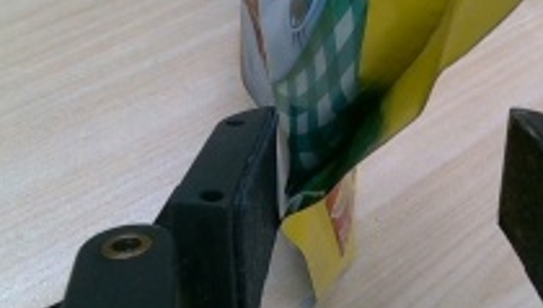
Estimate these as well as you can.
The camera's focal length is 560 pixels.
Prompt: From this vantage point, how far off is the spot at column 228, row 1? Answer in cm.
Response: It's about 21 cm away.

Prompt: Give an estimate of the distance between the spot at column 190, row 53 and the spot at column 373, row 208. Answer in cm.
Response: Approximately 8 cm.

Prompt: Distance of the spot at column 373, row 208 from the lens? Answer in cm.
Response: 17 cm or so.

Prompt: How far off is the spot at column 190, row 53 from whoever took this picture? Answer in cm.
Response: 19 cm from the camera.

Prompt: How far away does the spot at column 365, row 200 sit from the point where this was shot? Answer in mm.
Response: Its depth is about 168 mm.

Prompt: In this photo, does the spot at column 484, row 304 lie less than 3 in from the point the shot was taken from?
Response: Nope

